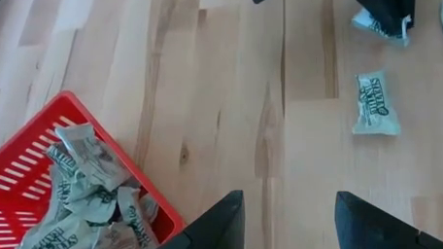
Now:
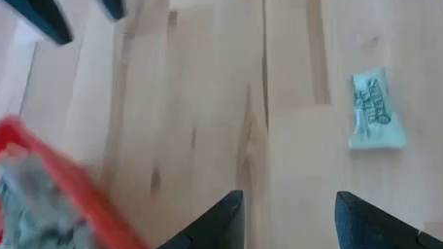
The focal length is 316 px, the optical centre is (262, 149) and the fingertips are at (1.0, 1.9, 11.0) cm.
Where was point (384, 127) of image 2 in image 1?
[383, 117]
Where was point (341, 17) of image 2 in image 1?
[351, 25]
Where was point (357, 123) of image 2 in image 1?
[360, 113]
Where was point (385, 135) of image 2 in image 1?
[383, 124]
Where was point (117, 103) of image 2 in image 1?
[150, 87]
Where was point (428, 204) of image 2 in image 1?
[415, 181]
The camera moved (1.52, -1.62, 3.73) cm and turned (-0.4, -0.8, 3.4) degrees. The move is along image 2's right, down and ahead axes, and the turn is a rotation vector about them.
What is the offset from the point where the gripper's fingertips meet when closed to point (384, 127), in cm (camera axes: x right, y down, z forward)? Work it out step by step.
Match in image 1: (383, 117)
Lens distortion: small
With the camera's turn undone = (383, 117) rotated by (0.4, 0.8, -3.4) degrees = (386, 107)
Shift in y = 107 - 127 = -20 px
Pixels from centre = 107 - 149 = -42 px
Depth = (focal length * move down - pixels from centre * move ahead) / shift = (316 * (-1.62) - (-42) * 3.73) / (-20) = (-511.92 - (-156.66)) / (-20) = -355.26 / (-20) = 17.8 cm
Right of the camera = (x - centre x) * depth / focal length = (384 - 262) * 17.8 / 316 = 6.9 cm
Down from the camera = (y - centre y) * depth / focal length = (127 - 149) * 17.8 / 316 = -1.2 cm
Offset = (right, down, depth) - fingertips = (6.9, -1.2, 17.8) - (1.0, 1.9, 11.0) = (5.9, -3.1, 6.8) cm
Would the fingertips close on that exact spot? no
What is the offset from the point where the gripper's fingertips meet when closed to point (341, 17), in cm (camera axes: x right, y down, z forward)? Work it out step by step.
Match in image 1: (351, 25)
Lens distortion: small
With the camera's turn undone = (351, 25) rotated by (0.4, 0.8, -3.4) degrees = (348, 17)
Shift in x = 348 - 341 = 7 px, too small to triangulate
Depth: about 23.0 cm
Right of the camera = (x - centre x) * depth / focal length = (341 - 262) * 23.0 / 316 = 5.8 cm
Down from the camera = (y - centre y) * depth / focal length = (17 - 149) * 23.0 / 316 = -9.6 cm
Offset = (right, down, depth) - fingertips = (5.8, -9.6, 23.0) - (1.0, 1.9, 11.0) = (4.8, -11.5, 12.0) cm
Would the fingertips close on that exact spot? no
